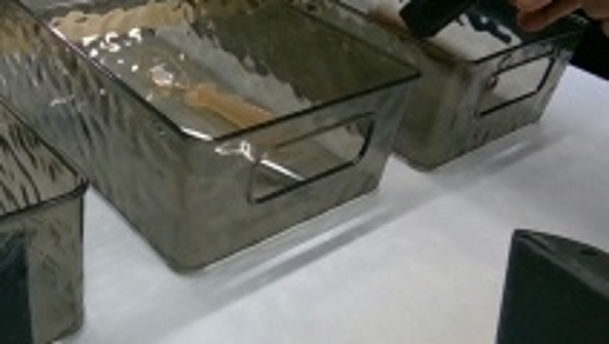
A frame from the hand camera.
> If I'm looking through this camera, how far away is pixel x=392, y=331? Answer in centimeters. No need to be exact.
~29 cm.
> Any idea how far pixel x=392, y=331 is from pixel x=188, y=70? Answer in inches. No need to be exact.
~10 in.
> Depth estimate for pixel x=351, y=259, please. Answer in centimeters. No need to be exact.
~33 cm.
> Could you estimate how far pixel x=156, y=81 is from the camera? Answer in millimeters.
~444 mm.
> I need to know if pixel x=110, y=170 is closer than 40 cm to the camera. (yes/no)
Yes.
